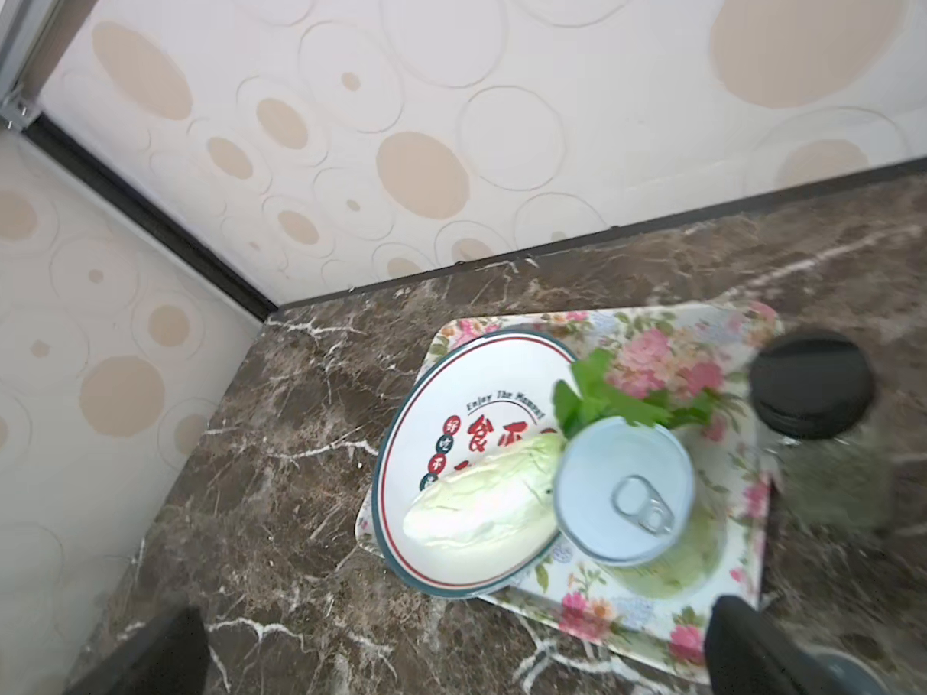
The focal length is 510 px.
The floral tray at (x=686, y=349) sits 0.306 m from the gripper's fingertips.
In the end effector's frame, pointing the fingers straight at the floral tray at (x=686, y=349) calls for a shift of 0.163 m right and 0.079 m down.
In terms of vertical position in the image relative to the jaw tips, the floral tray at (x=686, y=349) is further up.
